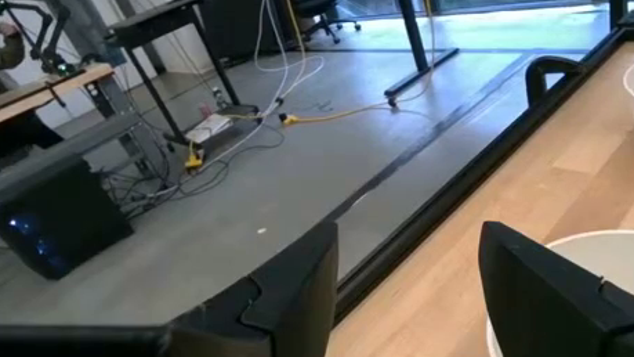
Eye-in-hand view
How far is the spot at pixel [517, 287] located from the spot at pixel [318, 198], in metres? Just about 2.29m.
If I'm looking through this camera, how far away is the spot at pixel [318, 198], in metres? Its depth is about 2.37m.
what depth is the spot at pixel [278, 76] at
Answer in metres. Approximately 4.51m.
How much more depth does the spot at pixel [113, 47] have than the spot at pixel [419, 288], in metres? by 2.20m
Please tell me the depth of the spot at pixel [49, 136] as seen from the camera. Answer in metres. About 2.88m from the camera.
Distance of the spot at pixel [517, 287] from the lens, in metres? Estimated at 0.08m.
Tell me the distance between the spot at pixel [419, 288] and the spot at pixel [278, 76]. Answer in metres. approx 4.30m
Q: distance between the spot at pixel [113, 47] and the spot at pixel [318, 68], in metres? 2.06m or so.
